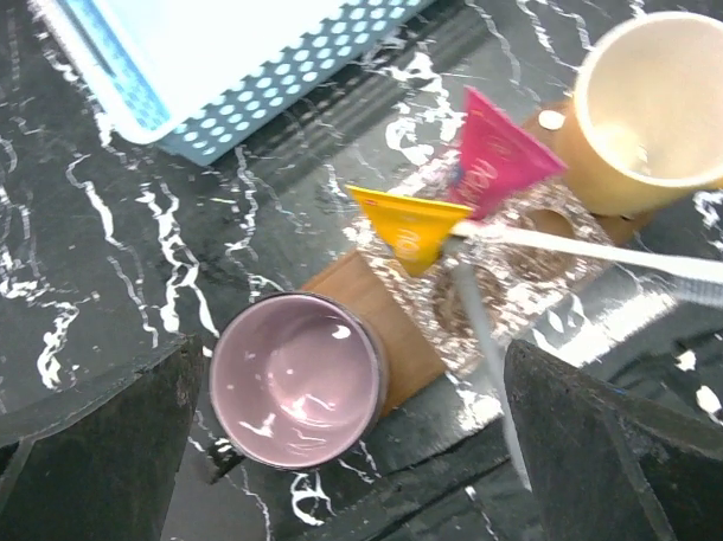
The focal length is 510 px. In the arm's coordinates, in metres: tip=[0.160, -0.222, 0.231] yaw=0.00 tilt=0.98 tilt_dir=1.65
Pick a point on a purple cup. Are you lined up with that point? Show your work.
Purple cup: pixel (300, 372)
Spot straight below the gripper: (379, 346)
Offset right in the image ≈ -0.058 m
Offset up in the image ≈ -0.017 m
Image right, in the arm's axes = (cos(yaw), sin(yaw)) = (cos(0.00), sin(0.00)) = (1.000, 0.000)
Image up, in the arm's axes = (-sin(yaw), cos(yaw)) = (0.000, 1.000)
Move = offset right × image right + offset up × image up = -0.058 × (1.000, 0.000) + (-0.017) × (0.000, 1.000) = (-0.058, -0.017) m
New position = tip + move = (0.160, -0.222) + (-0.058, -0.017) = (0.102, -0.239) m
Distance to move = √((-0.058)² + (-0.017)²) = 0.060 m
Lined up (within 0.02 m)? 0.060 ≥ 0.02, so no
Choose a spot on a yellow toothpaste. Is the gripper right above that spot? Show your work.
Yellow toothpaste: pixel (415, 221)
Spot straight below the gripper: (379, 346)
Offset right in the image ≈ 0.019 m
Offset up in the image ≈ 0.050 m
Image right, in the arm's axes = (cos(yaw), sin(yaw)) = (cos(0.00), sin(0.00)) = (1.000, 0.000)
Image up, in the arm's axes = (-sin(yaw), cos(yaw)) = (0.000, 1.000)
Move = offset right × image right + offset up × image up = 0.019 × (1.000, 0.000) + 0.050 × (0.000, 1.000) = (0.019, 0.050) m
New position = tip + move = (0.160, -0.222) + (0.019, 0.050) = (0.179, -0.172) m
Distance to move = √(0.019² + 0.050²) = 0.053 m
Lined up (within 0.02 m)? 0.053 ≥ 0.02, so no
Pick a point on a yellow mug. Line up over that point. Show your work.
Yellow mug: pixel (670, 113)
Spot straight below the gripper: (379, 346)
Offset right in the image ≈ 0.146 m
Offset up in the image ≈ 0.116 m
Image right, in the arm's axes = (cos(yaw), sin(yaw)) = (cos(0.00), sin(0.00)) = (1.000, 0.000)
Image up, in the arm's axes = (-sin(yaw), cos(yaw)) = (0.000, 1.000)
Move = offset right × image right + offset up × image up = 0.146 × (1.000, 0.000) + 0.116 × (0.000, 1.000) = (0.146, 0.116) m
New position = tip + move = (0.160, -0.222) + (0.146, 0.116) = (0.306, -0.106) m
Distance to move = √(0.146² + 0.116²) = 0.186 m
Lined up to begin with (within 0.02 m)? 0.186 ≥ 0.02, so no
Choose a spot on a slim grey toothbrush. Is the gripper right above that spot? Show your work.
Slim grey toothbrush: pixel (464, 278)
Spot straight below the gripper: (379, 346)
Offset right in the image ≈ 0.042 m
Offset up in the image ≈ 0.034 m
Image right, in the arm's axes = (cos(yaw), sin(yaw)) = (cos(0.00), sin(0.00)) = (1.000, 0.000)
Image up, in the arm's axes = (-sin(yaw), cos(yaw)) = (0.000, 1.000)
Move = offset right × image right + offset up × image up = 0.042 × (1.000, 0.000) + 0.034 × (0.000, 1.000) = (0.042, 0.034) m
New position = tip + move = (0.160, -0.222) + (0.042, 0.034) = (0.202, -0.188) m
Distance to move = √(0.042² + 0.034²) = 0.054 m
Lined up (within 0.02 m)? 0.054 ≥ 0.02, so no
